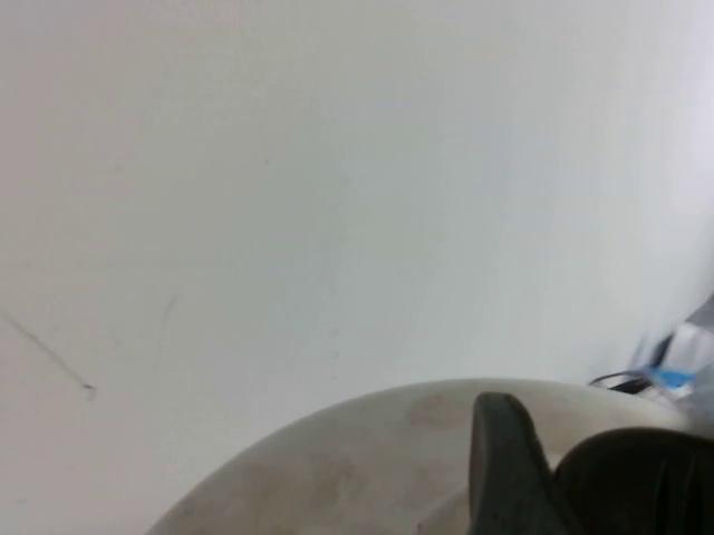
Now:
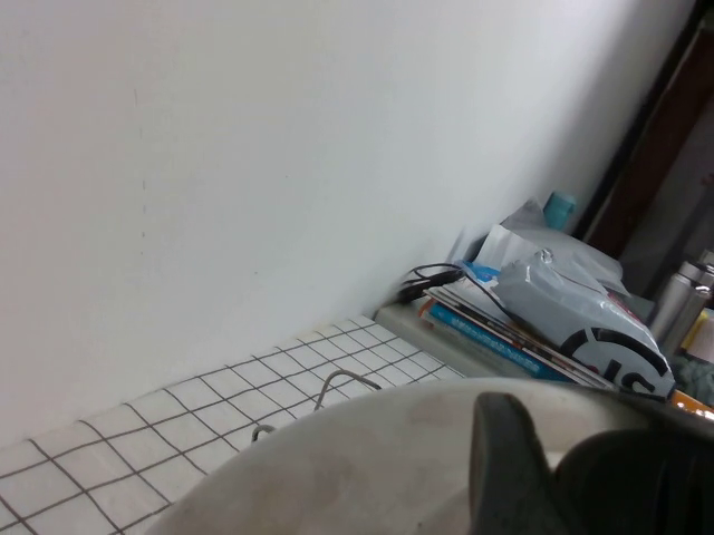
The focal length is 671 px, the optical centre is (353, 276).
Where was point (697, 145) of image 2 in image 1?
out of view
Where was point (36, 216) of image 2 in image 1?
[249, 371]
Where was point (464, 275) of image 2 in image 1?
[650, 384]
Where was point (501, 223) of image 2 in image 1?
[687, 320]
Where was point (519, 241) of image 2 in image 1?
[711, 338]
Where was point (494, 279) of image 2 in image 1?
[687, 385]
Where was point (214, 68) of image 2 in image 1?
[388, 223]
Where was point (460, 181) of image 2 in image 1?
[634, 285]
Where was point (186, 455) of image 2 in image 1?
out of view
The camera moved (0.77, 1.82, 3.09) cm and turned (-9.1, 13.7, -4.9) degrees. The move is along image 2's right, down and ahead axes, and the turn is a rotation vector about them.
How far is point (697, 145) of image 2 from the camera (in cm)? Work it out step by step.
Same point in image 1: out of view, so can't triangulate
Depth by eye ≈ 225.4 cm
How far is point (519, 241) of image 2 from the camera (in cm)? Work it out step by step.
Same point in image 1: (711, 338)
Lens distortion: small
Corrected for the turn = (711, 338) rotated by (9.1, -13.7, 4.9) degrees = (522, 251)
Shift in y = 251 - 241 = 10 px
Pixels from centre = 251 - 276 = -25 px
Depth = (focal length · move down - pixels from centre · move ahead) / shift = (671 · 1.82 - (-25) · 3.09) / 10 = (1221.22 - (-77.25)) / 10 = 1298.47 / 10 = 129.8 cm
